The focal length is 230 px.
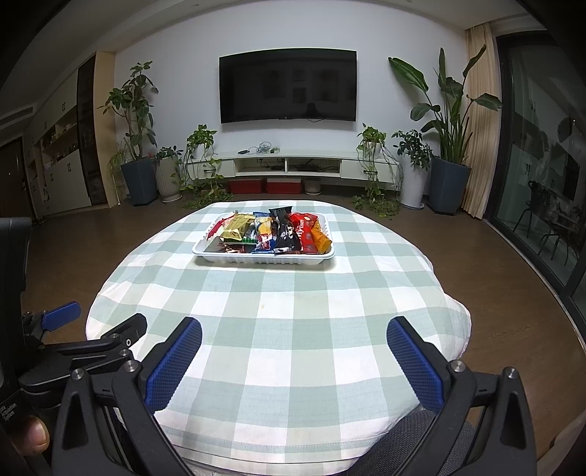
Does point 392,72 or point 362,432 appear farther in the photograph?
point 392,72

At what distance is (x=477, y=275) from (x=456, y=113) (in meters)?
1.468

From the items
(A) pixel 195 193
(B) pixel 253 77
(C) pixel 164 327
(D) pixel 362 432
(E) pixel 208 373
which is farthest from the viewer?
(A) pixel 195 193

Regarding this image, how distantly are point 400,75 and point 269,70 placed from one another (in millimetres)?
1297

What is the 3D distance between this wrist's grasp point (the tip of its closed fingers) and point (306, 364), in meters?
0.163

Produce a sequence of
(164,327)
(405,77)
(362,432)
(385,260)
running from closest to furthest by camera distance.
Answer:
(362,432) < (164,327) < (385,260) < (405,77)

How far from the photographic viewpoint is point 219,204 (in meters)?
0.711

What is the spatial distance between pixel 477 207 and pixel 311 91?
210.7cm

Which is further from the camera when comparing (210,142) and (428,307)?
(210,142)

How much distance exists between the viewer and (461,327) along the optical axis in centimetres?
31.0

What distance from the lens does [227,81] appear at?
1684mm

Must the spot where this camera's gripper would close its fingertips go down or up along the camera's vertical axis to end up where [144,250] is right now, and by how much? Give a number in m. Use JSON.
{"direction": "up", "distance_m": 0.044}

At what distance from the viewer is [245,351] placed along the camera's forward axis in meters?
0.270

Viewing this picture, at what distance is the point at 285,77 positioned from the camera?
1661 millimetres

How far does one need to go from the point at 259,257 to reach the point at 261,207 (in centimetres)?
31.7

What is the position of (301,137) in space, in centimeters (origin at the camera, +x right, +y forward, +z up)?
(7.1, 204.2, 116.2)

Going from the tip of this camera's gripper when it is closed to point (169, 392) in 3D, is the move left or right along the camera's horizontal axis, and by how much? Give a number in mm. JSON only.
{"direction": "left", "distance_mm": 52}

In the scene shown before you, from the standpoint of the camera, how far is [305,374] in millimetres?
244

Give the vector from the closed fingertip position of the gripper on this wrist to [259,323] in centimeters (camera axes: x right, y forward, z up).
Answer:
(-5.1, 18.3, -6.4)

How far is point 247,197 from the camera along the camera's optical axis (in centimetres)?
209.5

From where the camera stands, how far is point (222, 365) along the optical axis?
25.0cm

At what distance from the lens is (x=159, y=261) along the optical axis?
1.428ft

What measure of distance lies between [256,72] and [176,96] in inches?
36.70

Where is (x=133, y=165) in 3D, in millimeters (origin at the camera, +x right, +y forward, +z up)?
(-1733, 1837, 953)

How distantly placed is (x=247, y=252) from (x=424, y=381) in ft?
1.315

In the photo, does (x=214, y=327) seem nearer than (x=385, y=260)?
Yes

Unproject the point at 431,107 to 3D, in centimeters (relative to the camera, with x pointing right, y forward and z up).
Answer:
(111.7, 127.7, 118.3)
